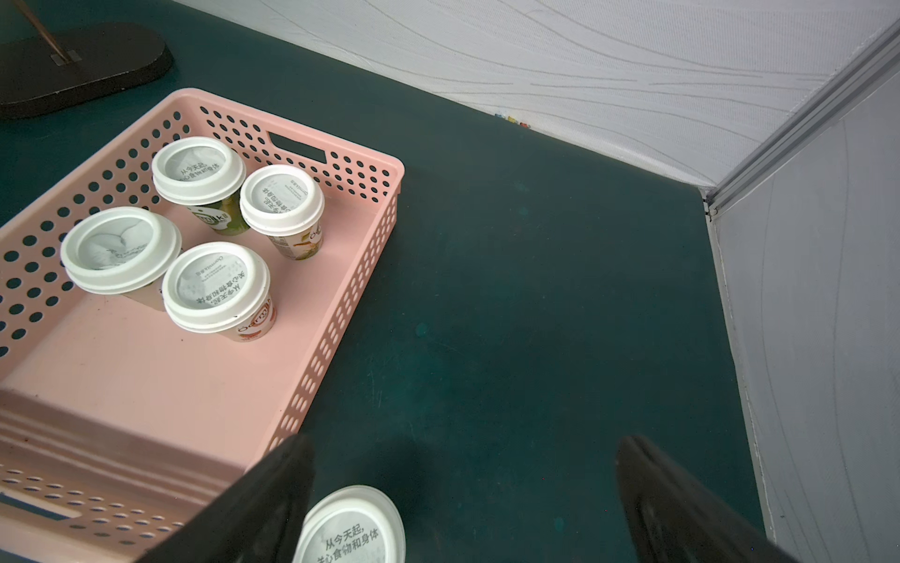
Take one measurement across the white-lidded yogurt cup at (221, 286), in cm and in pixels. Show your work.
Actual span ≈ 7.1 cm
Endpoints: (212, 333), (231, 243)
Span in the image = √((231 - 212)² + (333 - 243)²) = 92 px
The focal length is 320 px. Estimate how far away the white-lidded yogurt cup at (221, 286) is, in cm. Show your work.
Depth = focal length × actual span / span in the image = 320 × 7.1 / 92 = 24.7 cm
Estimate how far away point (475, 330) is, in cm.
36.3
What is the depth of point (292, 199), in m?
0.31
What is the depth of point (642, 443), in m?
0.09
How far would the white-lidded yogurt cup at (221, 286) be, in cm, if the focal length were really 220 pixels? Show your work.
Depth = focal length × actual span / span in the image = 220 × 7.1 / 92 = 17.0 cm
